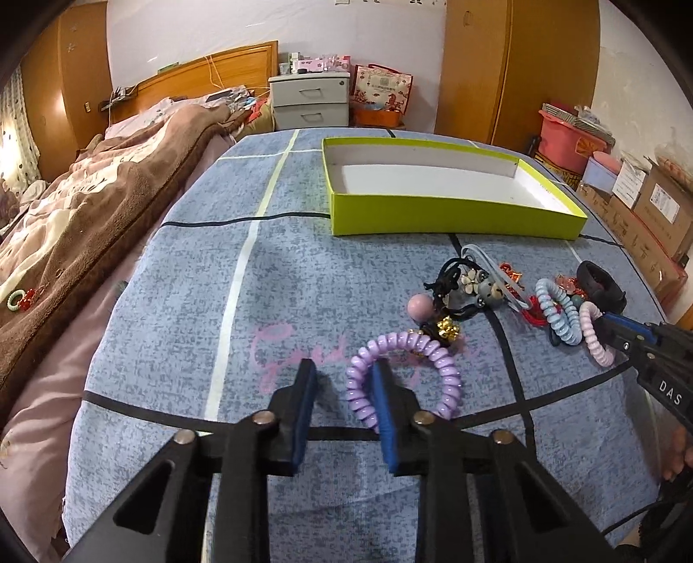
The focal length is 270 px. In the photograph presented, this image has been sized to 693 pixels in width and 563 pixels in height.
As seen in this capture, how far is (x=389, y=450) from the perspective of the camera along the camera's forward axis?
0.07m

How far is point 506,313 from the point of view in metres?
0.15

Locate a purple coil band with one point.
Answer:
(433, 351)

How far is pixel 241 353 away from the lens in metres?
0.13

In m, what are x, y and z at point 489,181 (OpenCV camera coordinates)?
(0.184, -0.146, 0.275)

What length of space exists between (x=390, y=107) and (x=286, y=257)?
1632 mm

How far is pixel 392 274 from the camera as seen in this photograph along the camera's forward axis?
16.7cm

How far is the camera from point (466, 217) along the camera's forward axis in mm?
183

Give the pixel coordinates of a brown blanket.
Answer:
(86,207)

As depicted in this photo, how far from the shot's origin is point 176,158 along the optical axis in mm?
520

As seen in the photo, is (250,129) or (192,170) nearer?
(192,170)

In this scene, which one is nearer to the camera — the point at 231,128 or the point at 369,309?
the point at 369,309

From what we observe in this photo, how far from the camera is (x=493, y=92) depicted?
722mm

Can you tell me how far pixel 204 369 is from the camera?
0.12 meters

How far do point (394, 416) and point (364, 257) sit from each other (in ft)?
0.38

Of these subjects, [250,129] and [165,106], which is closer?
[250,129]

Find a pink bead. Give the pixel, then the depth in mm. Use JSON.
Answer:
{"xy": [419, 306], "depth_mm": 139}

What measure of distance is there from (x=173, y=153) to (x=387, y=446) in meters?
0.80

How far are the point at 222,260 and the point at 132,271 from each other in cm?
33.4

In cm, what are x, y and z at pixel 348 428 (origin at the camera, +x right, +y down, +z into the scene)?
(0.3, 5.6, 10.6)
